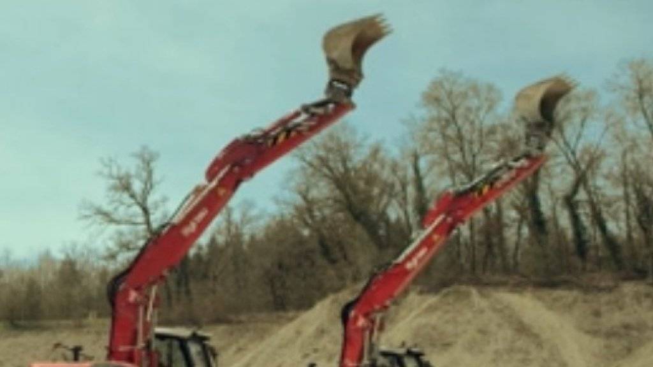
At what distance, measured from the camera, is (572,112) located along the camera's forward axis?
175 ft

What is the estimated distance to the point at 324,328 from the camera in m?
45.6

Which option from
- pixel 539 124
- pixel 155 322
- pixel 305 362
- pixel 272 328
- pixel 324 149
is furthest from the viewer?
pixel 324 149

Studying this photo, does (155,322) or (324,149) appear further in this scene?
(324,149)

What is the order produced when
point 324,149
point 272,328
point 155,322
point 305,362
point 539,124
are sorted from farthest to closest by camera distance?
point 324,149, point 272,328, point 305,362, point 539,124, point 155,322

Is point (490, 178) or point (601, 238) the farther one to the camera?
point (601, 238)

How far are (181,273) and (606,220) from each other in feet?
90.0

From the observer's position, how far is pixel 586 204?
52.5 metres

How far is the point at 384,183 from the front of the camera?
6059 centimetres

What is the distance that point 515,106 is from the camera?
17047 mm

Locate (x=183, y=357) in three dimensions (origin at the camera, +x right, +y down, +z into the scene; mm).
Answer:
(-2256, 2761, 15414)

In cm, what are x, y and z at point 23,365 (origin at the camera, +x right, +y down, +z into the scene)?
(-1631, 979, 5238)

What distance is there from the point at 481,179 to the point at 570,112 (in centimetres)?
3751

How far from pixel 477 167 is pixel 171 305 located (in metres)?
20.6

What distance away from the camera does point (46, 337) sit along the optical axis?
5638 cm

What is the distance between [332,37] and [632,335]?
98.7ft

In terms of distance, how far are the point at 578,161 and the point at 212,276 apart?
82.5 feet

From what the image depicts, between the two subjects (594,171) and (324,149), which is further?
(324,149)

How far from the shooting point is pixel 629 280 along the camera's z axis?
45625 mm

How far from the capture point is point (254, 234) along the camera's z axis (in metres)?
68.2

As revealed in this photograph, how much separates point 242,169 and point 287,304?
44.3 meters

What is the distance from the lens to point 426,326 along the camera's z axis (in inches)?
1651

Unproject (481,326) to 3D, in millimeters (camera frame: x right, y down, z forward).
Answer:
(6568, 6056, 41188)
